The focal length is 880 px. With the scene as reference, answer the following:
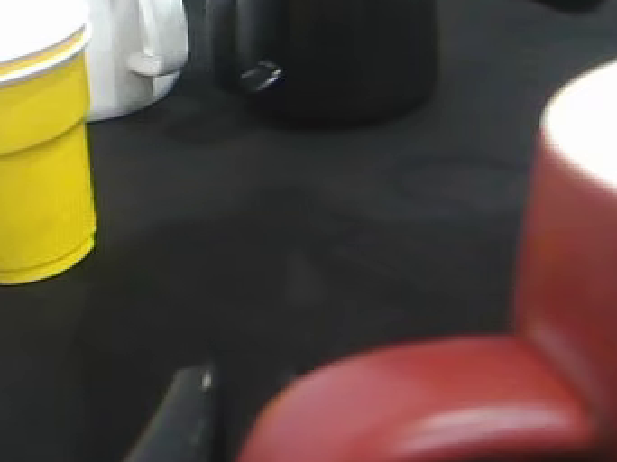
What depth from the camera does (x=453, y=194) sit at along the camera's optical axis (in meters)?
0.330

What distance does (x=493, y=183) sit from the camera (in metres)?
0.336

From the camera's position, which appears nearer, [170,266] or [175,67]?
[170,266]

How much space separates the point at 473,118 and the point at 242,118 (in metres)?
0.101

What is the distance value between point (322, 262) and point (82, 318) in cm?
8.0

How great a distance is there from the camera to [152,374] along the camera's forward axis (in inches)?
9.92

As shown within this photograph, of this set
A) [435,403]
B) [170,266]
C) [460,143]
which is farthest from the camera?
[460,143]

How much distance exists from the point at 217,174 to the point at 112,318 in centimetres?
9.7

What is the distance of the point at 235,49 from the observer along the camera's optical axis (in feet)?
1.192

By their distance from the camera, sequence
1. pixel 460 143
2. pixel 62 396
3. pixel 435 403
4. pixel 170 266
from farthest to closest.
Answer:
pixel 460 143 → pixel 170 266 → pixel 62 396 → pixel 435 403

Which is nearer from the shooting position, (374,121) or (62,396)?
(62,396)

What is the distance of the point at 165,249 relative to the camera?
1.011ft

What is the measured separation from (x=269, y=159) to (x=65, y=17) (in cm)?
10.9

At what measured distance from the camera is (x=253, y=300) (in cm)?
28.0

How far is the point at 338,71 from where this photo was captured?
0.374m

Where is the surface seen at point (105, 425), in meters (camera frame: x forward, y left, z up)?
(0.235, 0.054, -0.052)

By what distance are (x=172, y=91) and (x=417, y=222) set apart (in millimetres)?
171

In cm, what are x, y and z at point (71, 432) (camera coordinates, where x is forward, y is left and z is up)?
(23.4, 6.3, -5.3)

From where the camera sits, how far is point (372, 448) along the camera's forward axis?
7.6 centimetres

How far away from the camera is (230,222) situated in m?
0.321

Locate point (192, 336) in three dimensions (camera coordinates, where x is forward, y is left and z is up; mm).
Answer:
(266, 35, -32)

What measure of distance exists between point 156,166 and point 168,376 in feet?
0.438

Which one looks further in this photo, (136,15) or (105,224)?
(136,15)
